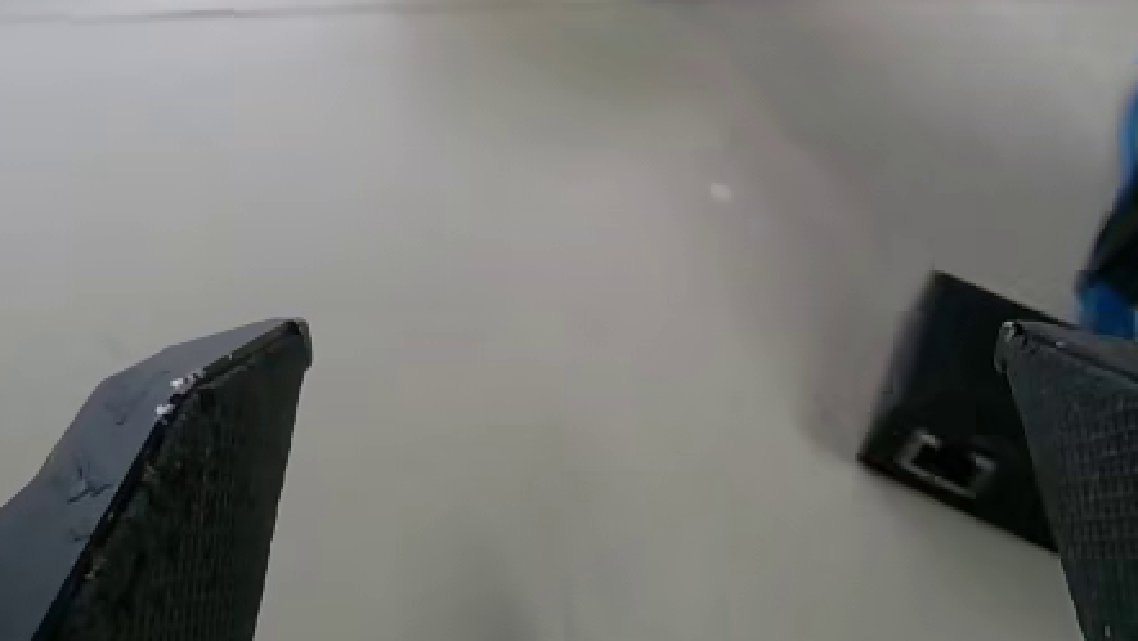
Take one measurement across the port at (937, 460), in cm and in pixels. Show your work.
True size ≈ 1.5 cm
Edge pixels: (903, 447), (987, 480)
Size in pixels = sqrt((987 - 903)^2 + (480 - 447)^2) = 90 px
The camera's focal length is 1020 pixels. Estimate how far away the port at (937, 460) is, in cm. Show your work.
Distance = focal length * true size / size in pixels = 1020 * 1.5 / 90 = 17.0 cm
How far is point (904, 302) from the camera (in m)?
0.208
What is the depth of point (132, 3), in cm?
25.4
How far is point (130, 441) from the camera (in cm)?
7.0
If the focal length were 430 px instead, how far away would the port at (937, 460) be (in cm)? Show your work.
Distance = focal length * true size / size in pixels = 430 * 1.5 / 90 = 7.2 cm
